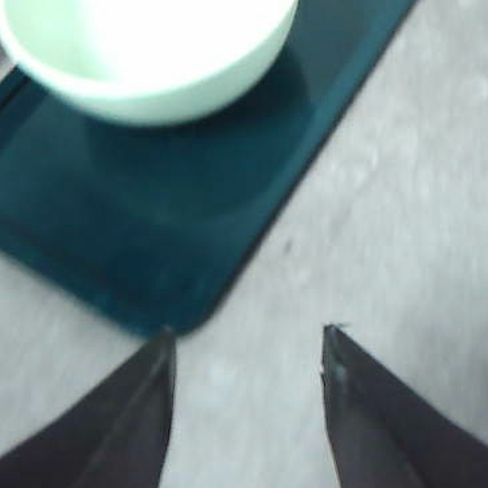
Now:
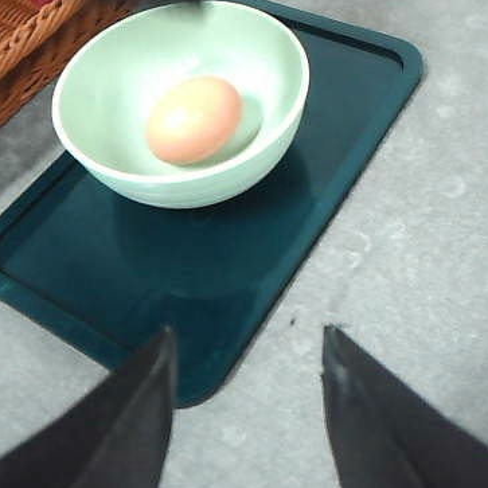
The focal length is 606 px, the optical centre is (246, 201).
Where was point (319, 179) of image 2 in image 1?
[318, 83]
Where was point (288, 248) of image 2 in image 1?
[282, 164]
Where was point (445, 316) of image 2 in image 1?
[463, 239]
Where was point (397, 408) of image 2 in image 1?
on the gripper
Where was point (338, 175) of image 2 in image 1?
[340, 78]
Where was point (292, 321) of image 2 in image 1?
[287, 249]
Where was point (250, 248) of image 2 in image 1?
[239, 165]
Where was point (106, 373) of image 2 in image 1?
[78, 308]
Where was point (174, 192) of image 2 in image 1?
[144, 101]
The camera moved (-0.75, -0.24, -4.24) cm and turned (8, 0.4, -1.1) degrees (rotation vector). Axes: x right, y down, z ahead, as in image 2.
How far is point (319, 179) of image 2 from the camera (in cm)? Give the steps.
Match in image 1: (318, 83)
Lens distortion: small
With the camera's turn undone = (318, 83) rotated by (-8, -0.4, 1.1) degrees = (314, 170)
Parallax in y = 170 - 179 = -9 px, too small to triangulate
Estimated depth ~ 34.1 cm
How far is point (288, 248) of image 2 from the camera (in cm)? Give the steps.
Match in image 1: (282, 164)
Lens distortion: small
With the camera's turn undone = (282, 164) rotated by (-8, -0.4, 1.1) degrees = (278, 249)
Parallax in x = 278 - 288 = -10 px
Pixels from centre = 278 - 246 = 32 px
Depth = (focal length * move right - pixels from centre * move ahead) / parallax = (606 * (-0.75) - 32 * (-4.24)) / (-10) = (-454.5 - (-135.68)) / (-10) = -318.82 / (-10) = 31.9 cm
